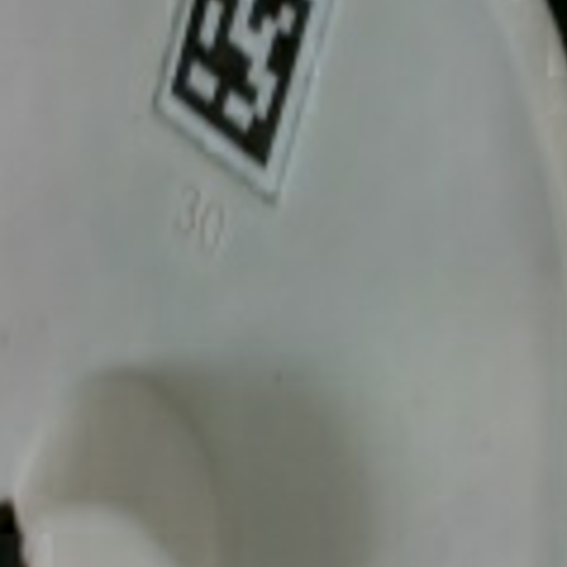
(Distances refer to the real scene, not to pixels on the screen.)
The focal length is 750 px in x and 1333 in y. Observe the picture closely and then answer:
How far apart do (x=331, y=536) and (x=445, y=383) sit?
0.03 meters

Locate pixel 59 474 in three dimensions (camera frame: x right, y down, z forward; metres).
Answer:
(-0.039, 0.019, 0.135)

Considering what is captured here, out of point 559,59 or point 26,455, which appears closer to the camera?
point 559,59

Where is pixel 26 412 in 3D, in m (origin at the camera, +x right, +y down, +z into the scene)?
(-0.051, 0.014, 0.150)

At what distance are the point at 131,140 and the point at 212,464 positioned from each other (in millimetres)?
41

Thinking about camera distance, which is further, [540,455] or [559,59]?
[540,455]

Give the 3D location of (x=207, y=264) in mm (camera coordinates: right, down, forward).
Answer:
(-15, -2, 145)

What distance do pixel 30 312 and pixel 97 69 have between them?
3.1 cm

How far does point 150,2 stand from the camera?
5.29 inches

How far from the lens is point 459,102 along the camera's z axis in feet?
0.45

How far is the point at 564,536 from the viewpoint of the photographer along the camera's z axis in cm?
15.5

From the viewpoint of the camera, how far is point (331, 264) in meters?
0.15

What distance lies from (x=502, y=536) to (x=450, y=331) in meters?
0.03

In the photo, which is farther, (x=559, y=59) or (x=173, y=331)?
(x=173, y=331)

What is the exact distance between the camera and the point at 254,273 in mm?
146

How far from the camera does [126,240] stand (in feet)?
0.47

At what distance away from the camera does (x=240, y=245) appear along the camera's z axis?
5.68 inches

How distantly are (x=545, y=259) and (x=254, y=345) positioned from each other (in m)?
0.06

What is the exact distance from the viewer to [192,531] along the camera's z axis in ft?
0.46

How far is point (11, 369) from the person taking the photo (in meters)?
0.15
